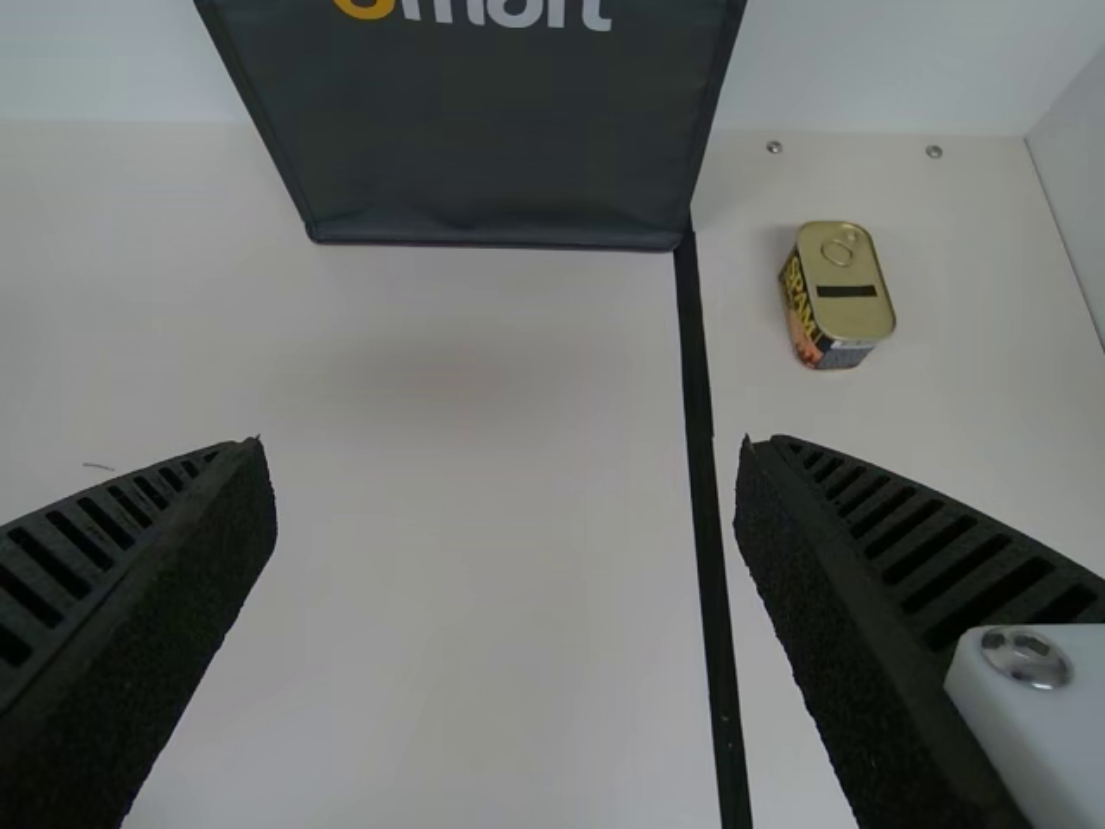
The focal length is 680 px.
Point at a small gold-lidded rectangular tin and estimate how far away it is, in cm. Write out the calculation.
Location: (831, 280)
Edge pixels: (814, 223), (854, 365)
Apparent span = √((854 - 814)² + (365 - 223)²) = 148 px
Real span ≈ 10.6 cm
Depth = focal length · real span / apparent span = 680 · 10.6 / 148 = 48.7 cm
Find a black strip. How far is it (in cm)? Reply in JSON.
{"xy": [731, 764], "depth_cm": 38.3}
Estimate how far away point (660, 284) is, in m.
0.518
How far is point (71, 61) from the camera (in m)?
0.528
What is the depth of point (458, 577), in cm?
42.3
